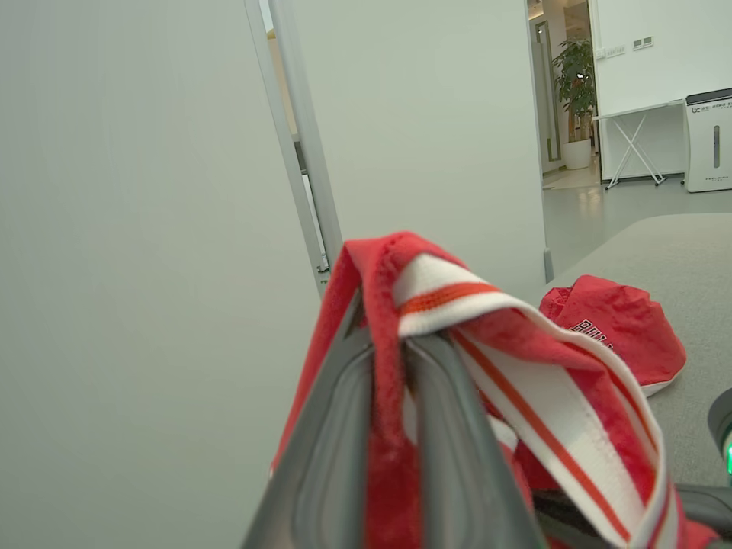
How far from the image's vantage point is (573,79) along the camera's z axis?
13.697 ft

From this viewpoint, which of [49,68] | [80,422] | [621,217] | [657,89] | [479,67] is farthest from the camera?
[657,89]

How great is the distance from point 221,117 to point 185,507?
0.62m

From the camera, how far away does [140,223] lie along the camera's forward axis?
529 mm

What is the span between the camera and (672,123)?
305.4cm

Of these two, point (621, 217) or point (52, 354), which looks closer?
point (52, 354)

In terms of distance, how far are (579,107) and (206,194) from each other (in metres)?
4.97

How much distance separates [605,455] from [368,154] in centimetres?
75.8

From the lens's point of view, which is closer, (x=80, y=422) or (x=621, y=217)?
(x=80, y=422)

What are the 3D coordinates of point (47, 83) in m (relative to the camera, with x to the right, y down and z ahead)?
(-0.388, -0.233, 0.444)

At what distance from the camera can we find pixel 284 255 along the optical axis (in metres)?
0.68

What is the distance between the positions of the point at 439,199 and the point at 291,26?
1.670 feet

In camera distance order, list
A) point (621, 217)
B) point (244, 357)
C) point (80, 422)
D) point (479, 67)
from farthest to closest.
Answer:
point (621, 217), point (479, 67), point (244, 357), point (80, 422)

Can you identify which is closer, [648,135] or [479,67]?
[479,67]

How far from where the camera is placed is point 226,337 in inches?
24.51

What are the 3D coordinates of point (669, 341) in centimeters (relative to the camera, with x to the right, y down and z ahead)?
(34.0, 7.5, 39.8)

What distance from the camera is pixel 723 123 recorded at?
2.44m

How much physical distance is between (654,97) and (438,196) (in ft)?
11.17

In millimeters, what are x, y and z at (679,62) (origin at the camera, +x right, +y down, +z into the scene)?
(2573, -1742, 2808)

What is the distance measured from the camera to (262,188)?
2.111 ft

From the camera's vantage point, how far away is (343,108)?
73.4cm

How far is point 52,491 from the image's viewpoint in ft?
1.58

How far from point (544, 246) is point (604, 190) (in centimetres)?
275.9
